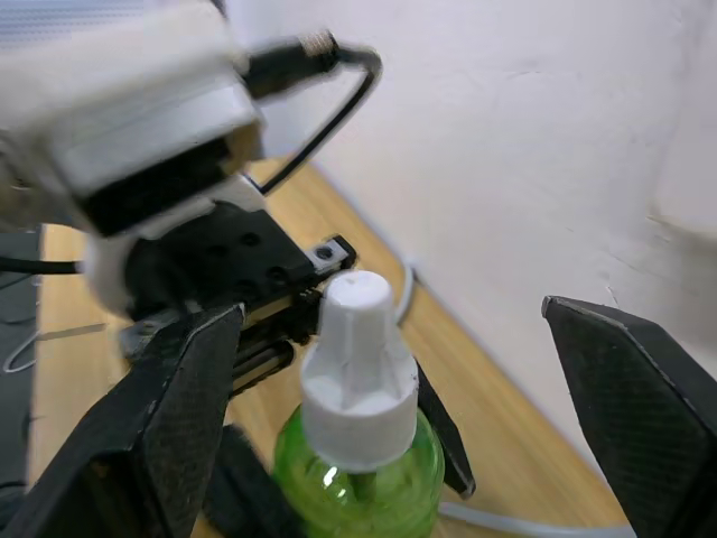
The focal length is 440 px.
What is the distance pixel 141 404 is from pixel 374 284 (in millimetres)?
64

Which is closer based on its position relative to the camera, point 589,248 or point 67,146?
point 67,146

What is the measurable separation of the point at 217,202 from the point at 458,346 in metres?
0.235

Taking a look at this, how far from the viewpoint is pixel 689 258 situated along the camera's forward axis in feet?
0.626

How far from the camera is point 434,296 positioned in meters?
0.370

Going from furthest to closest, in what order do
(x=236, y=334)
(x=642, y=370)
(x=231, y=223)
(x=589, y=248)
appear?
(x=589, y=248), (x=231, y=223), (x=236, y=334), (x=642, y=370)

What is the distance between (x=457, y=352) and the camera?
1.062ft

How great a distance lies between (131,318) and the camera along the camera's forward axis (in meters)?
0.135

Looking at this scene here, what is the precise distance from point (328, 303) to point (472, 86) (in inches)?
9.16

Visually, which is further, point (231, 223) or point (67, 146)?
point (231, 223)

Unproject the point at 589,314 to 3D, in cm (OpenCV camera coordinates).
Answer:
(4.6, 0.9, 8.6)

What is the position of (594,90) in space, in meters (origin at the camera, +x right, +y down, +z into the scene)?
(0.116, -0.088, 0.213)

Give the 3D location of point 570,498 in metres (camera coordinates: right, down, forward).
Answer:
(0.118, 0.128, 0.242)

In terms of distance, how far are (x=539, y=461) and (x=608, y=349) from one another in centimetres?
21.7

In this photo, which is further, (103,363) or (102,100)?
(103,363)

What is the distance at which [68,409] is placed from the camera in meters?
0.276

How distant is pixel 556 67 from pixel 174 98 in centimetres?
21.2

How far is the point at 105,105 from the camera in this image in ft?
0.274

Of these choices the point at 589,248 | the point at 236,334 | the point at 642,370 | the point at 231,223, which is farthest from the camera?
the point at 589,248

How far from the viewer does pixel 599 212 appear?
0.226m

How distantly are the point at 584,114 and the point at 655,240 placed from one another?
0.236 ft

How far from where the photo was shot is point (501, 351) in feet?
1.045

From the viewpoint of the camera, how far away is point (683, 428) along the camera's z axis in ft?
0.200
